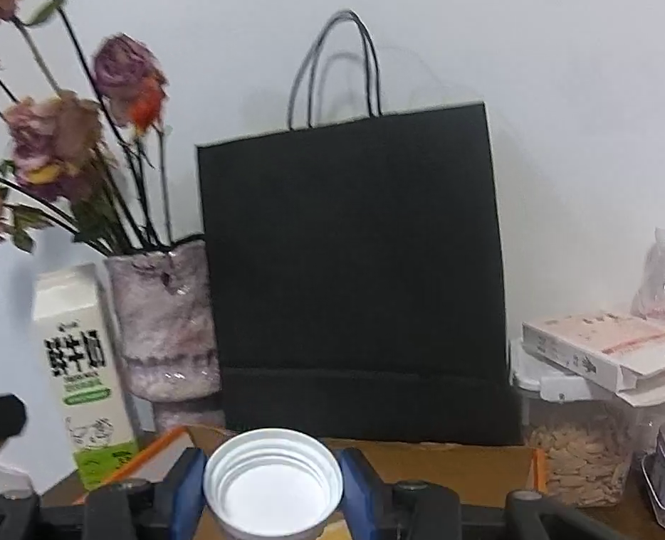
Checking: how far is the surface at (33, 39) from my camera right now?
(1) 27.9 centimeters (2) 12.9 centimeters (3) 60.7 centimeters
3
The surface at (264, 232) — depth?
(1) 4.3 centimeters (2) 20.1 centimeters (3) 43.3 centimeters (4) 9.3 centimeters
3
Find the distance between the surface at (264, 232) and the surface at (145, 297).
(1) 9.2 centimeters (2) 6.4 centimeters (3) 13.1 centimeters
3
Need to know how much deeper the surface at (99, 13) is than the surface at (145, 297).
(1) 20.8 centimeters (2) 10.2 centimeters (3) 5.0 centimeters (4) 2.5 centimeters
2
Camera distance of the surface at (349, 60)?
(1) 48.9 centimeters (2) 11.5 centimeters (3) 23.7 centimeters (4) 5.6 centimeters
1
